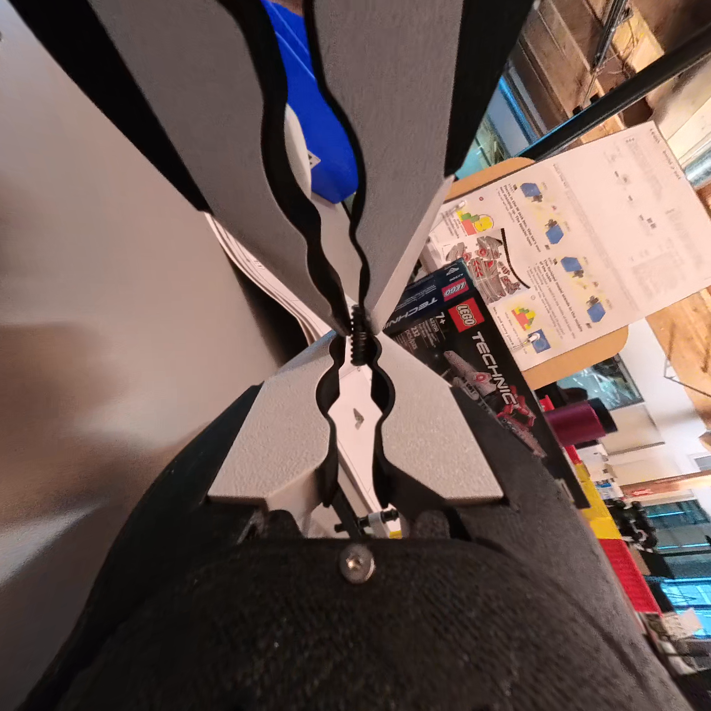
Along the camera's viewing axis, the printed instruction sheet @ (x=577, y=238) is 45.4 cm out.
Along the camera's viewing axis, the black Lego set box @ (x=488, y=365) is 33.3 cm out.
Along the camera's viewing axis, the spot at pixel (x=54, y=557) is 9.9 cm out.
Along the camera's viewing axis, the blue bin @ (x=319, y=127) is 32.8 cm out.
